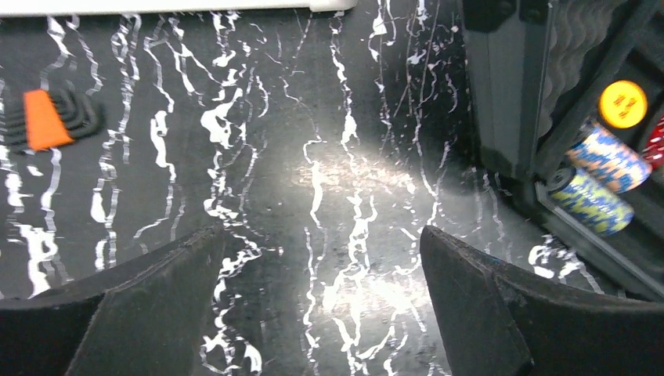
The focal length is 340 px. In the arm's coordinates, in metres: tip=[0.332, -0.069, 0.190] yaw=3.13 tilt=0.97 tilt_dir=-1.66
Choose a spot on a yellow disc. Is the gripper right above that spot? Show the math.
Yellow disc: pixel (623, 99)
Spot straight below the gripper: (300, 225)
Offset right in the image ≈ 0.335 m
Offset up in the image ≈ 0.131 m
Image right, in the arm's axes = (cos(yaw), sin(yaw)) = (cos(3.13), sin(3.13)) = (-1.000, 0.012)
Image up, in the arm's axes = (-sin(yaw), cos(yaw)) = (-0.012, -1.000)
Move = offset right * image right + offset up * image up = 0.335 * (-1.000, 0.012) + 0.131 * (-0.012, -1.000) = (-0.337, -0.127) m
Goal = tip + move = (0.332, -0.069) + (-0.337, -0.127) = (-0.005, -0.196) m
Distance to move = sqrt((-0.337)^2 + (-0.127)^2) = 0.360 m
Lined up (within 0.02 m)? 0.360 >= 0.02, so no
